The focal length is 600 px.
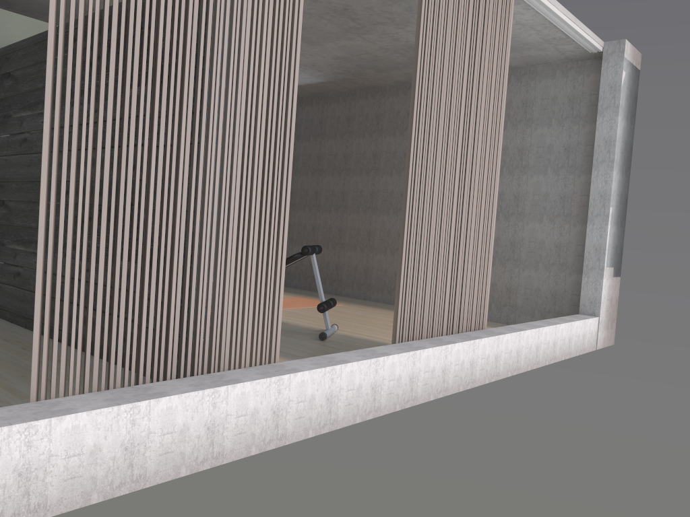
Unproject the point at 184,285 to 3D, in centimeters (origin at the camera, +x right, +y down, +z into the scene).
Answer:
(-64, 11, 239)

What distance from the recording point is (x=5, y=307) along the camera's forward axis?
4.65m

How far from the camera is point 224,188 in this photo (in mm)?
2467

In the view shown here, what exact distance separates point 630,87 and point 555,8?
144 cm

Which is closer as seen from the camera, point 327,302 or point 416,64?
point 416,64

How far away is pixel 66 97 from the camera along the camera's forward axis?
77.3 inches

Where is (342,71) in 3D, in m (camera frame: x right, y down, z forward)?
(-0.03, -2.22, 7.08)

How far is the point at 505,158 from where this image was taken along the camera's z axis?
6.53m

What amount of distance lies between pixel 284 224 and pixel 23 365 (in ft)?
5.96

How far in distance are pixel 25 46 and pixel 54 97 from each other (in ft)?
2.28

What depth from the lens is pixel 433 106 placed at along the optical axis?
3.57m

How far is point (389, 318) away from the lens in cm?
628

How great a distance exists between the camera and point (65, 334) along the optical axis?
2.02 metres

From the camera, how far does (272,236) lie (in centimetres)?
269

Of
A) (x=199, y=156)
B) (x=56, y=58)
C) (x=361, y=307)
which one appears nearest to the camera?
(x=199, y=156)

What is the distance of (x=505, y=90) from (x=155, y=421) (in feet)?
10.9

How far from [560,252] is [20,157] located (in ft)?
16.3

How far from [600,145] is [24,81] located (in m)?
4.91

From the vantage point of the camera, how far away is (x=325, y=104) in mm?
8303

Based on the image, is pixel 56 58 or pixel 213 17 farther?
pixel 56 58

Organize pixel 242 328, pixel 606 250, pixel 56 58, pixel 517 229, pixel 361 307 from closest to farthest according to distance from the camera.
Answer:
pixel 242 328 < pixel 56 58 < pixel 606 250 < pixel 517 229 < pixel 361 307

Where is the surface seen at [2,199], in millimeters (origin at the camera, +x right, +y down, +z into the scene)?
(-2707, -466, 4720)

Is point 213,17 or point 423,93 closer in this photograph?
point 213,17
